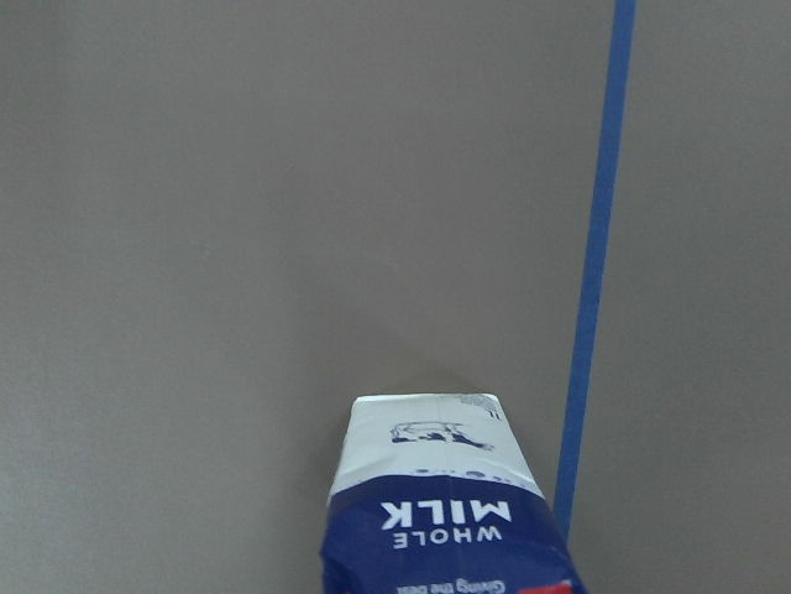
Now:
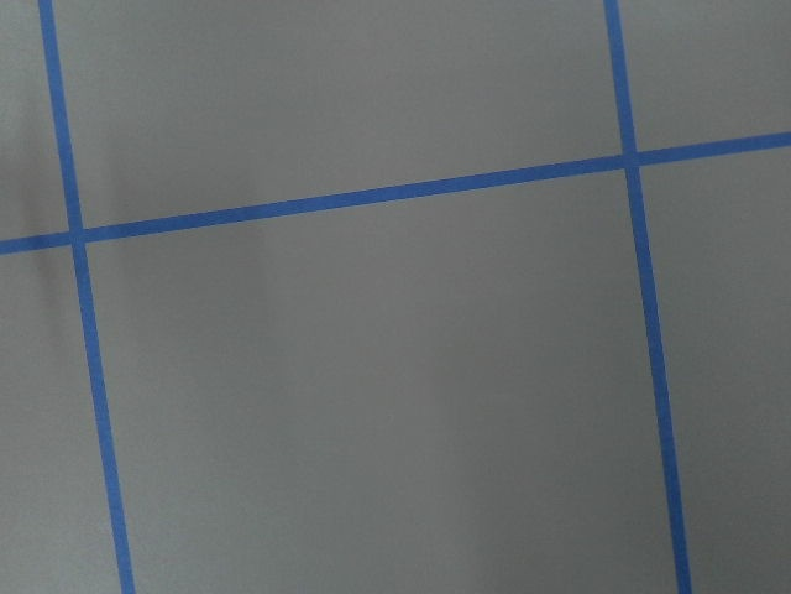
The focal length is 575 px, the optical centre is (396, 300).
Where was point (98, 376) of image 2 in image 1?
out of view
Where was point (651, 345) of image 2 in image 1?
[592, 228]
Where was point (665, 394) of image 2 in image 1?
[594, 299]
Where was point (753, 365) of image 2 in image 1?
[725, 287]
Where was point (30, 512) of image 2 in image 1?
out of view
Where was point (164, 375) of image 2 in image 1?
out of view
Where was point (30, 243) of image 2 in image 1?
out of view
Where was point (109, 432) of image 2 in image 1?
out of view
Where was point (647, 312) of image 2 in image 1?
[598, 179]
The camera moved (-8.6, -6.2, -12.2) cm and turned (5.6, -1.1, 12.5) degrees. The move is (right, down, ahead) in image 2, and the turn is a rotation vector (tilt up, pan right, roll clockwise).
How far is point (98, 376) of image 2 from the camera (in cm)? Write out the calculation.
In image 1: out of view, so can't triangulate
Estimated depth ≈ 41.8 cm
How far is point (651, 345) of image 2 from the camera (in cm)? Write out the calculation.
In image 1: (592, 228)
Lens distortion: small
Without the rotation = (592, 228) rotated by (-5.6, 1.1, -12.5) degrees = (588, 242)
Parallax in y = 242 - 345 = -103 px
Pixels from centre = 242 - 300 = -58 px
Depth = (focal length × move down - pixels from centre × move ahead) / parallax = (575 × (-6.2) - (-58) × (-12.2)) / (-103) = (-3565 - 707.6) / (-103) = -4272.6 / (-103) = 41.5 cm
